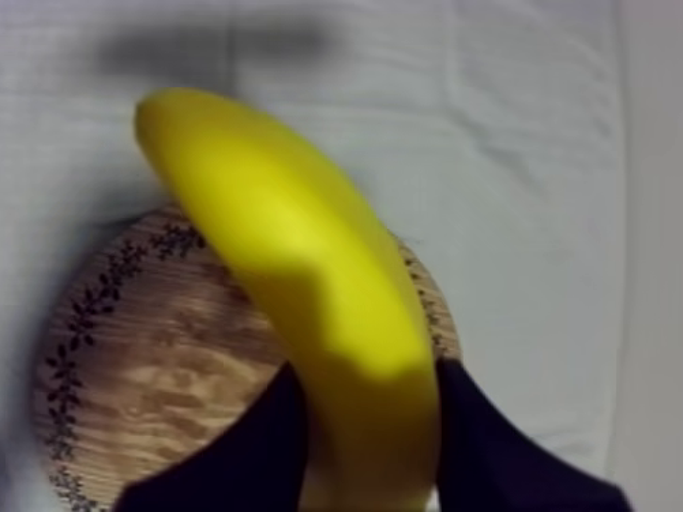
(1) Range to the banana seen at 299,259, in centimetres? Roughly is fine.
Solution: approximately 10 centimeters
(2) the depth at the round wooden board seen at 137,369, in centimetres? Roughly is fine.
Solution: approximately 31 centimeters
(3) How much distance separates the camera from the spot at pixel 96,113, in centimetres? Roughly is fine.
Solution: approximately 29 centimeters
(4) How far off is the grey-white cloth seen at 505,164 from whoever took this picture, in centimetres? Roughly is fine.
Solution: approximately 40 centimeters
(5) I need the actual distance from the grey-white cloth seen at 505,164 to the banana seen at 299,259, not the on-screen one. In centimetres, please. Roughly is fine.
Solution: approximately 34 centimeters
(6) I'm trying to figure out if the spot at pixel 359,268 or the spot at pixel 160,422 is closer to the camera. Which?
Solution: the spot at pixel 359,268
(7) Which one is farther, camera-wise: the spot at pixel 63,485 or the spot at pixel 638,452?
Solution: the spot at pixel 638,452
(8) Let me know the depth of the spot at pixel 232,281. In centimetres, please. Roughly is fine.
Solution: approximately 33 centimeters
